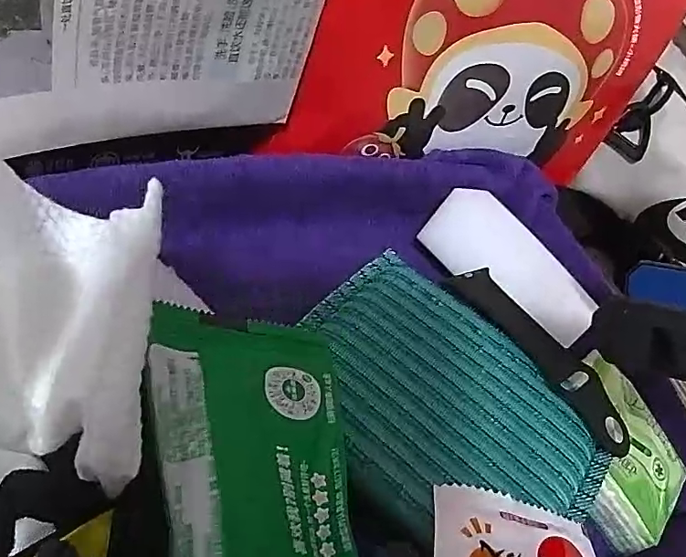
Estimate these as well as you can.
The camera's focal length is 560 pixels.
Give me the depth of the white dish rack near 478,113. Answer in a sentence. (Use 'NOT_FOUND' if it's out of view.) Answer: NOT_FOUND
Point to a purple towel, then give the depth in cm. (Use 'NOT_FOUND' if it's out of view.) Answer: 292,231, 22.4 centimetres
